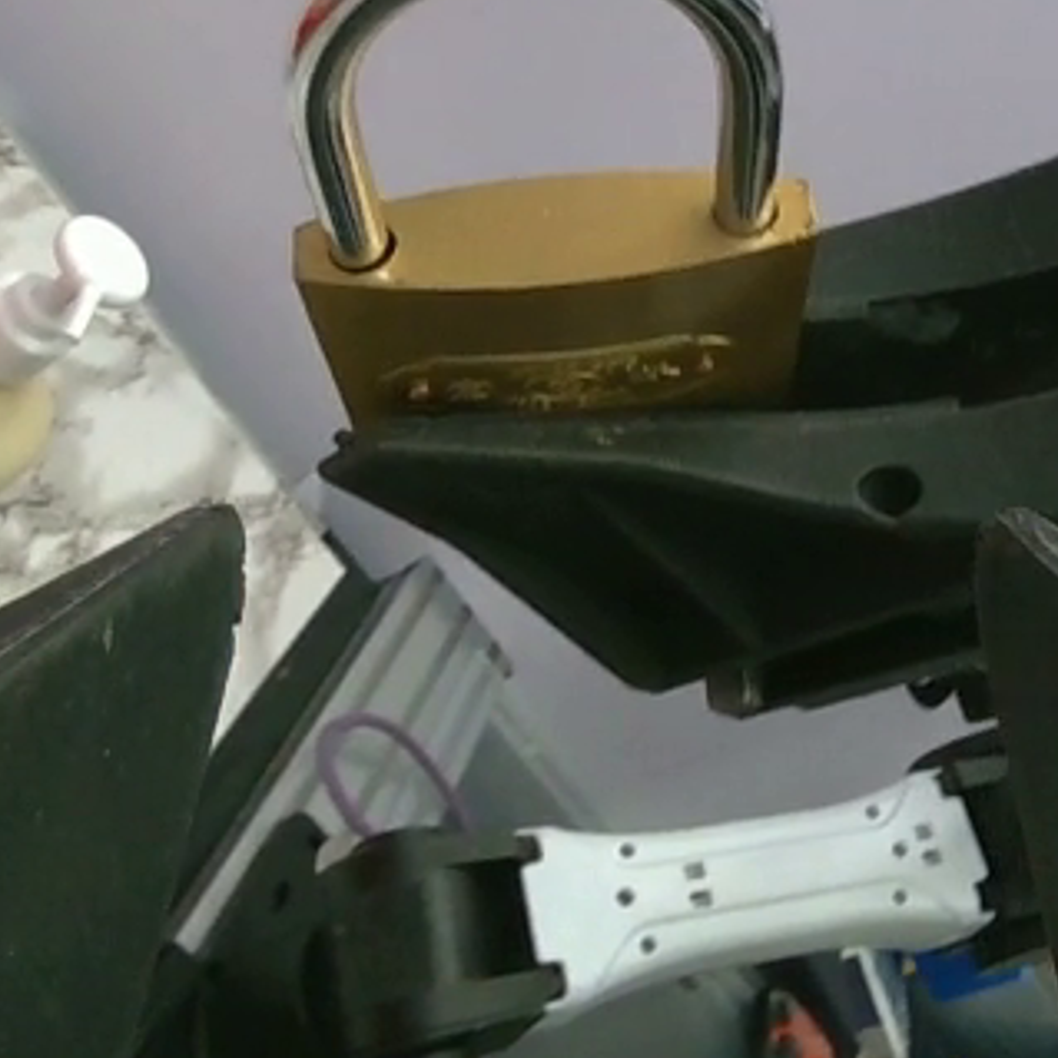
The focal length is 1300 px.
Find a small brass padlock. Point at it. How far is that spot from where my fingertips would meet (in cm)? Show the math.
Where the fingertips would meet: pixel (603, 544), depth ~ 14.9 cm
Small brass padlock: pixel (601, 290), depth ~ 16.6 cm
Forward = object depth - fingertip depth = 16.6 - 14.9 = 1.7 cm
Right of the fingertips ~ -0.1 cm
Down from the fingertips ~ -3.0 cm
Straight-line distance = sqrt(forward**2 + right**2 + down**2) = sqrt(1.7**2 + (-0.1)**2 + (-3.0)**2) = 3.4 cm
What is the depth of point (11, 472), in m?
0.413
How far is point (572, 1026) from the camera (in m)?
0.694
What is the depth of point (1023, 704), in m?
0.131
